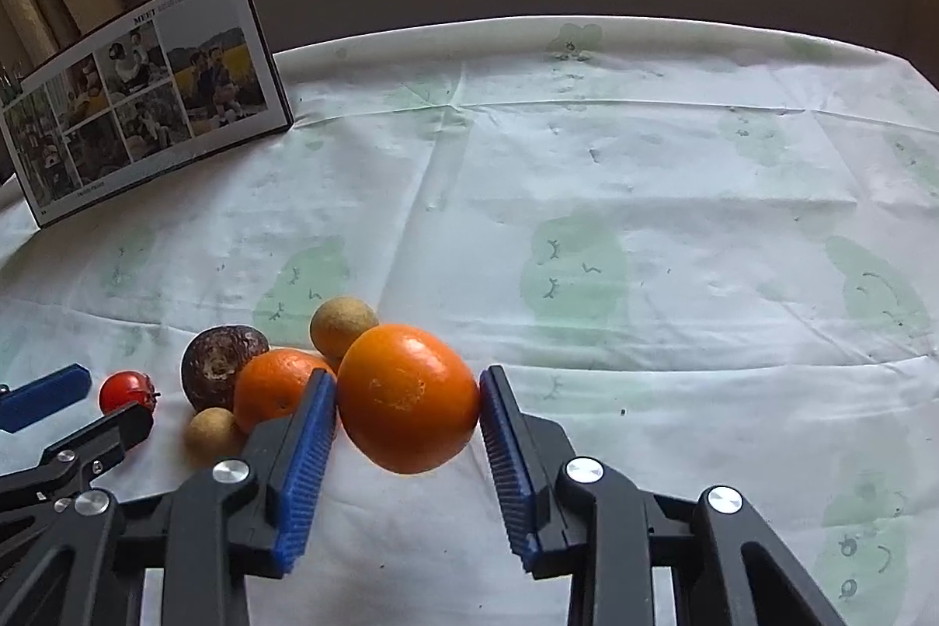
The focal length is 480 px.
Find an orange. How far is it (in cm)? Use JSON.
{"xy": [409, 399], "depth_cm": 11.1}
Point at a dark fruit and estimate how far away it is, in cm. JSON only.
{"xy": [215, 357], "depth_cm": 18.0}
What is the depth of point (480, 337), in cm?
18.2
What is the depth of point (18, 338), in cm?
26.4
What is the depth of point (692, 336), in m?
0.156
